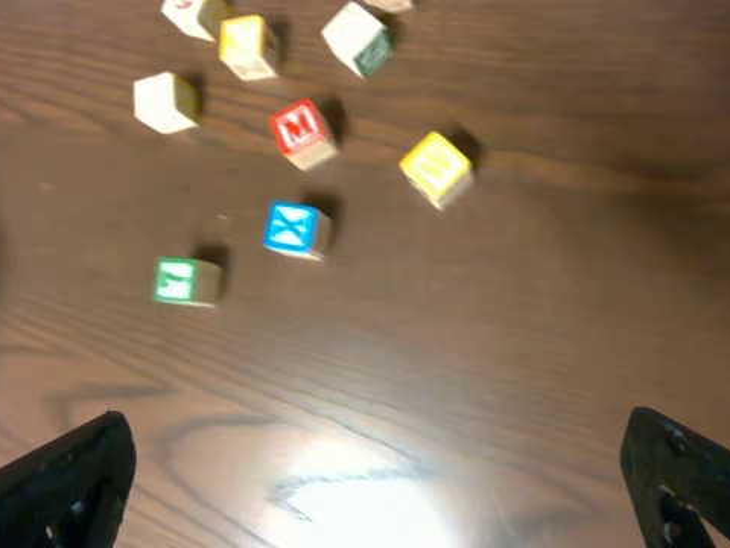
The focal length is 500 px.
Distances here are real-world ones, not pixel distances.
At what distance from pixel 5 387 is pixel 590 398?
43.3 centimetres

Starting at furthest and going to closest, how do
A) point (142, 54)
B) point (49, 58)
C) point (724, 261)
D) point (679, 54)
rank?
point (49, 58), point (142, 54), point (679, 54), point (724, 261)

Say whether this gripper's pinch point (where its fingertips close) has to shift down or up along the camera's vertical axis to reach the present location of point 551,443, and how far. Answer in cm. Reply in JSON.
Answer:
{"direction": "down", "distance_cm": 6.3}

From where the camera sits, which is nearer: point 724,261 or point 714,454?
point 714,454

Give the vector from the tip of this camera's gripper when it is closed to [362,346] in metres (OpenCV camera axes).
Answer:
(-0.002, 0.012, 0.225)

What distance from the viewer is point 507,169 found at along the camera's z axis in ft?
1.013

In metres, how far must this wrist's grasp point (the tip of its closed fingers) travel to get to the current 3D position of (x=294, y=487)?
0.252

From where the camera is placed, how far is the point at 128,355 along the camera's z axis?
0.367m

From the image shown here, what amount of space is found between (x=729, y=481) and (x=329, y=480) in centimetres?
27.7

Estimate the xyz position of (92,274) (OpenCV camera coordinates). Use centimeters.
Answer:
(-21.3, 0.1, 38.5)

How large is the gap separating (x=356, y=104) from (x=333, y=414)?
21.0cm

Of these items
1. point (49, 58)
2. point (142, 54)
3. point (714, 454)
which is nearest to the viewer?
point (714, 454)

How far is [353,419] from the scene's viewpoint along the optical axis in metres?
0.315

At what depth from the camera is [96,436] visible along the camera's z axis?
0.277 ft

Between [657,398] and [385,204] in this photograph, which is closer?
[657,398]

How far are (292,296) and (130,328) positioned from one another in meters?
0.133

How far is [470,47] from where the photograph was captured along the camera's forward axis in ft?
1.067

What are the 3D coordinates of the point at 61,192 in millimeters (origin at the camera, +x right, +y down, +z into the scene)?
(-249, -67, 404)

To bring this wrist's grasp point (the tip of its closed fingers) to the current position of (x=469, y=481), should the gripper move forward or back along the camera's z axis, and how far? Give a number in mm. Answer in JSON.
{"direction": "forward", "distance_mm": 197}

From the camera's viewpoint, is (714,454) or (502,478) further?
(502,478)

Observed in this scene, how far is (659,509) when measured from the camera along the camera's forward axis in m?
0.084

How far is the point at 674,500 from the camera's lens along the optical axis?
0.263ft

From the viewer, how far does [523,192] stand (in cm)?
30.4

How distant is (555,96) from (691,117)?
77mm

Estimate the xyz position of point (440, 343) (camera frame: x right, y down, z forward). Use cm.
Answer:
(4.7, 4.3, 30.7)

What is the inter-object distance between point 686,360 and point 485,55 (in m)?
0.221

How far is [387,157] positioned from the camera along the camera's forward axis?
33.1 centimetres
